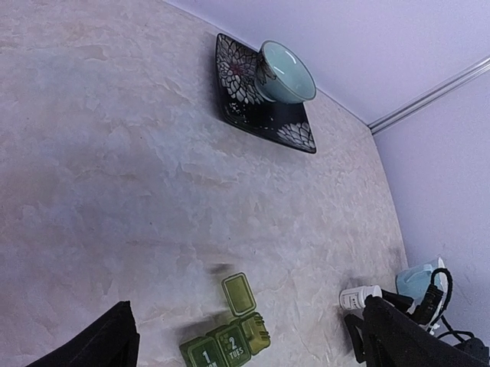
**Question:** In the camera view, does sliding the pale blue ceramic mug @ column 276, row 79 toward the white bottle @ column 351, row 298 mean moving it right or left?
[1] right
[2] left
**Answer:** [1]

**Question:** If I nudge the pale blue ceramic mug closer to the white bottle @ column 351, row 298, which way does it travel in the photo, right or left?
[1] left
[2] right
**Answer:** [2]

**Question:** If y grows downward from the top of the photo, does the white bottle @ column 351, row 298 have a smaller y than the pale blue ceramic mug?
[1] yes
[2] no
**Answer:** [2]

